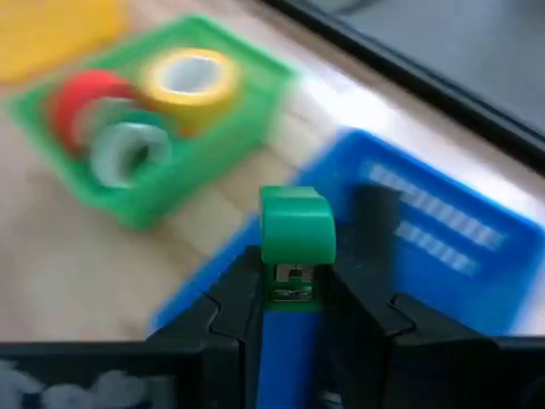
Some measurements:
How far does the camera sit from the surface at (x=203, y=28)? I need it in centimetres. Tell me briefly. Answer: Estimated at 27.9 cm.
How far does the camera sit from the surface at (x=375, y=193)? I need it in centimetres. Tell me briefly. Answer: Estimated at 16.1 cm.
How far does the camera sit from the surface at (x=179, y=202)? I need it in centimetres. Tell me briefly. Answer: Estimated at 24.3 cm.
